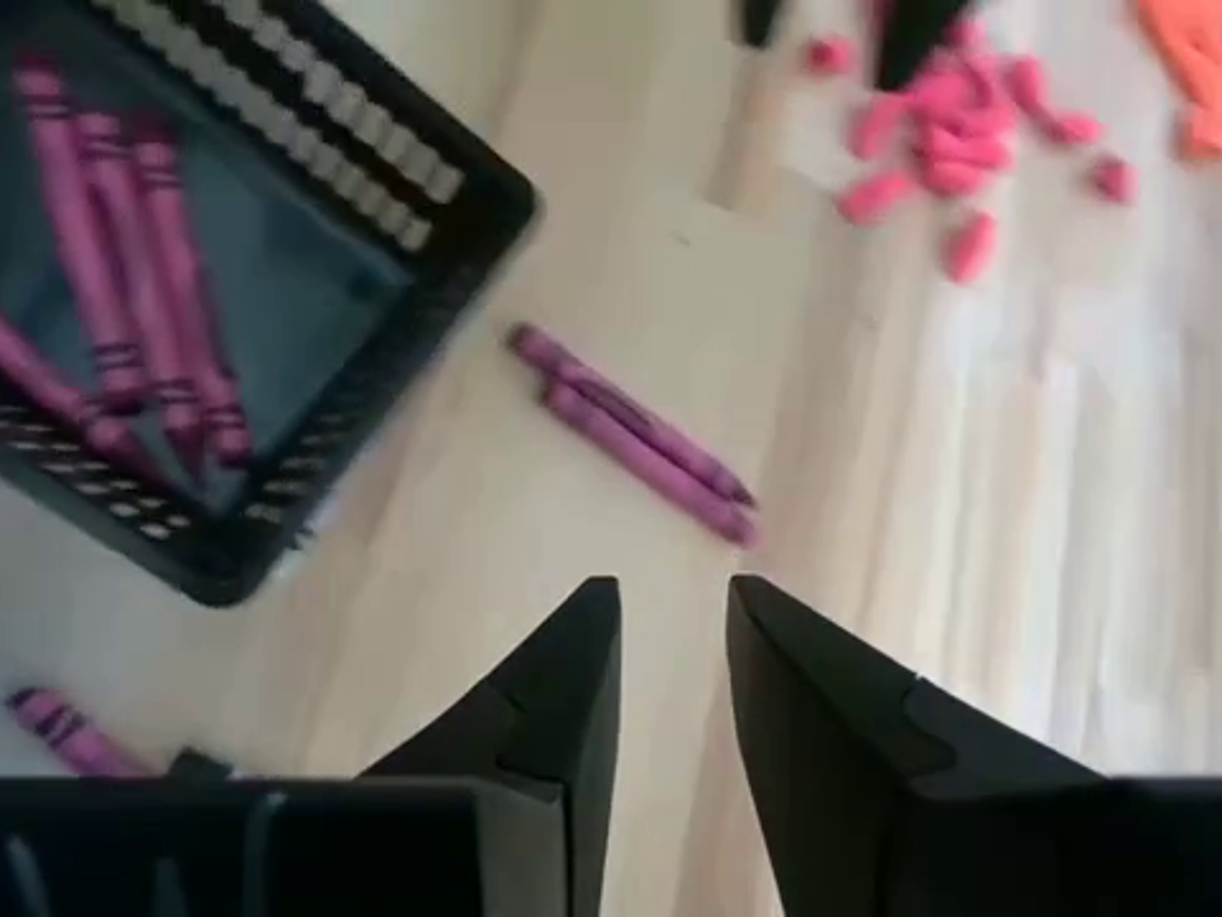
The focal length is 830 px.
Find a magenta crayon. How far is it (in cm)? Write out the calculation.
Location: (154, 143)
Endpoints: (144, 117), (235, 465)
Size in the image = √((235 - 144)² + (465 - 117)²) = 360 px
True size ≈ 9.0 cm
Depth = focal length × true size / size in the image = 830 × 9.0 / 360 = 20.8 cm
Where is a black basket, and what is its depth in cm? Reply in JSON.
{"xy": [362, 205], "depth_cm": 21.3}
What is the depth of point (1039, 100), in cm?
34.1
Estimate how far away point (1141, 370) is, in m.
0.357
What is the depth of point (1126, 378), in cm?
35.2
